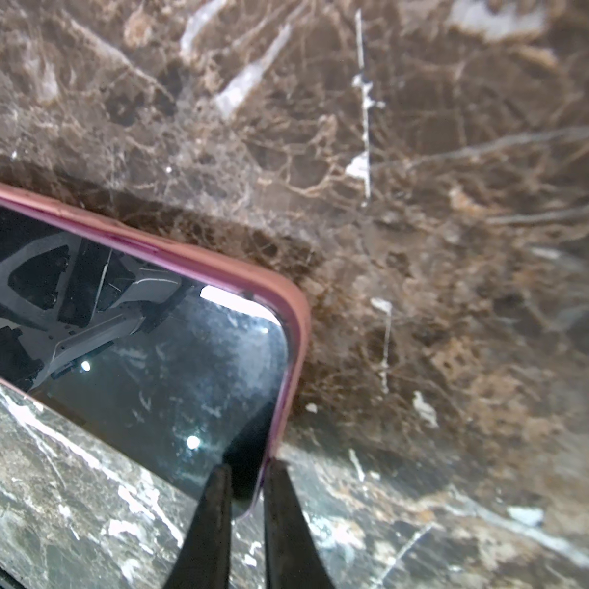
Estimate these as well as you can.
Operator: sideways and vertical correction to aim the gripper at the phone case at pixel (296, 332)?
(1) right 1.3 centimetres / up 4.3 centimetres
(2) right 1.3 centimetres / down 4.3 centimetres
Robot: 1
